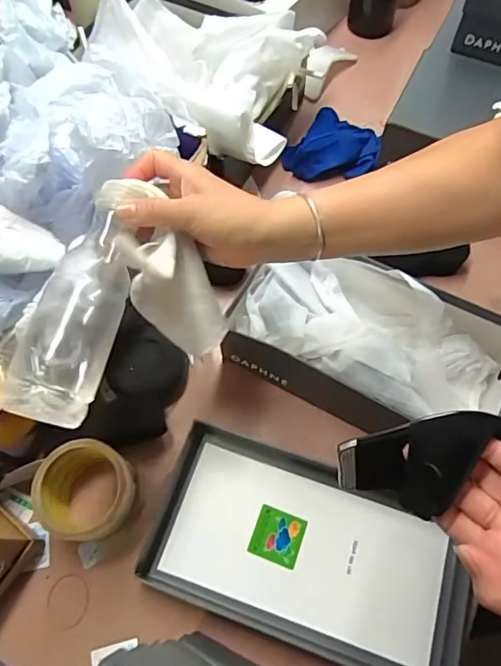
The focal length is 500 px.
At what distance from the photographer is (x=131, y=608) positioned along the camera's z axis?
0.499 metres

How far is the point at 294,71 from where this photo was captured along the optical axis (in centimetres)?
63.3

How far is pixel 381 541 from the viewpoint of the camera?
514 millimetres

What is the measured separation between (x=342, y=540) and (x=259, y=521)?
0.289 feet

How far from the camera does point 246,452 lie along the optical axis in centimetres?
54.7

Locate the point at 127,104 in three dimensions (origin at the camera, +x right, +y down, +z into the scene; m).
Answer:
(-0.115, -0.215, 0.462)

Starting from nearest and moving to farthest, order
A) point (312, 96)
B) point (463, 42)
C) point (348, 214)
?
point (348, 214) < point (463, 42) < point (312, 96)

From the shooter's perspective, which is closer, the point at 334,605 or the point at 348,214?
the point at 348,214

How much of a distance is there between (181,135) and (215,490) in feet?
1.285

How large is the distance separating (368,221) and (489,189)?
9.0cm

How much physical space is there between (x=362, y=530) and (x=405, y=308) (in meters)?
0.254

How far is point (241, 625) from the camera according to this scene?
0.488 m

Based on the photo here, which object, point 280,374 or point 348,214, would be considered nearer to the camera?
point 348,214

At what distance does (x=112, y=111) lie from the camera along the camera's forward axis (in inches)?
17.75

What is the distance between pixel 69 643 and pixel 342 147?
0.675 metres

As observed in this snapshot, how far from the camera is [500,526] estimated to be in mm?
309

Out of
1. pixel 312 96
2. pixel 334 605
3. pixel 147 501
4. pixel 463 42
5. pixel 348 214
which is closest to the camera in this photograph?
pixel 348 214

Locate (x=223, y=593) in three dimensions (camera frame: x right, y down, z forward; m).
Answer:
(-0.027, 0.258, 0.501)

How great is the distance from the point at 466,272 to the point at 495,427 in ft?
1.211

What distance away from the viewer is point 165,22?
0.653m

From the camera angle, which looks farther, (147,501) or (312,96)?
(312,96)

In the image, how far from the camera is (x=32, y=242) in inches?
17.20

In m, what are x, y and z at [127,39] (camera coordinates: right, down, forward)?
(-0.141, -0.337, 0.561)
